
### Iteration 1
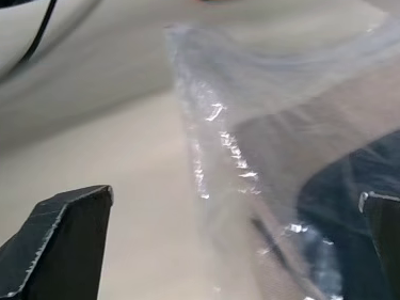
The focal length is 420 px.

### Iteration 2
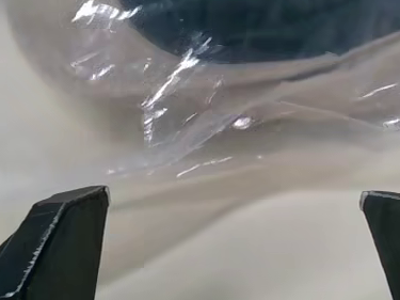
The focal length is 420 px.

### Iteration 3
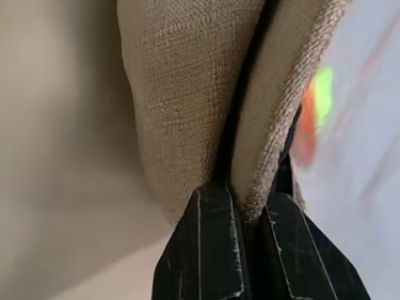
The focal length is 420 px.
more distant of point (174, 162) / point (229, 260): Point (174, 162).
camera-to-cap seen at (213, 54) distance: 9.6 cm.
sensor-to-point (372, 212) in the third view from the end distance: 9.8 cm.
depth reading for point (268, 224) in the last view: 7.6 cm.
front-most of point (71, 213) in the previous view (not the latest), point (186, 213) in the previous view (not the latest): Point (71, 213) in the previous view (not the latest).
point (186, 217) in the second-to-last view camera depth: 16.0 cm.
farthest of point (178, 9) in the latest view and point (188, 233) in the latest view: Point (178, 9) in the latest view.
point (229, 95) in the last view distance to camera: 9.6 cm.
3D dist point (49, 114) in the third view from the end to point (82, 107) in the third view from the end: 2.9 cm.
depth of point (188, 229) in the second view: 15.9 cm.
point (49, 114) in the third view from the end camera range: 36.2 cm.
